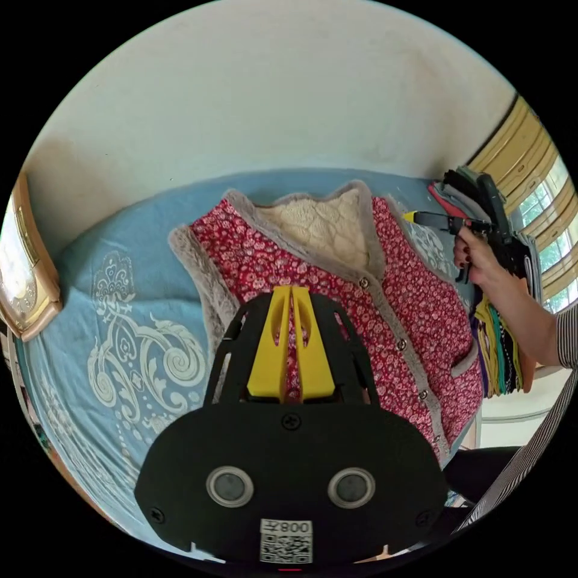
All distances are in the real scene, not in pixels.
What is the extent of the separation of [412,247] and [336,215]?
25.3 cm

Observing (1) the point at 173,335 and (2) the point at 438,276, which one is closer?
(1) the point at 173,335

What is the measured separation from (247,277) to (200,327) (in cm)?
12.7

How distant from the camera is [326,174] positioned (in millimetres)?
504

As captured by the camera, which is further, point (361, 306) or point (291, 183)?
point (291, 183)

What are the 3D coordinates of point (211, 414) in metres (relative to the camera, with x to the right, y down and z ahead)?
(-0.028, 0.043, 0.047)

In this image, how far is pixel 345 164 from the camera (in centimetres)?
56.7

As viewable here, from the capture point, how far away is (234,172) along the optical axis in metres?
0.426

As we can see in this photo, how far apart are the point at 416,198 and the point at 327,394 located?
3.372 feet

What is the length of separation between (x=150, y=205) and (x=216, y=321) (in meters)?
0.398

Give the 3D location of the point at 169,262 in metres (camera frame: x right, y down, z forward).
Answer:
(-0.261, -0.067, 0.302)

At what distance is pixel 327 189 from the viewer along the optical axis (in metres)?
0.469

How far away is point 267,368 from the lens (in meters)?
0.069

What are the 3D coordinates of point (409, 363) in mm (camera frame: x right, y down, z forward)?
(253, 150, 295)

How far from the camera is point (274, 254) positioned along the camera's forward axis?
315 millimetres

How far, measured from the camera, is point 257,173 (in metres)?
0.438

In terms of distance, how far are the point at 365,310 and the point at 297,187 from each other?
39.2 centimetres

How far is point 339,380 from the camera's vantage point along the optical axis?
2.54 inches

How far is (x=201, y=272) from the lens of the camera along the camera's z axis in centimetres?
25.6

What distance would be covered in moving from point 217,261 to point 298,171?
17.18 inches
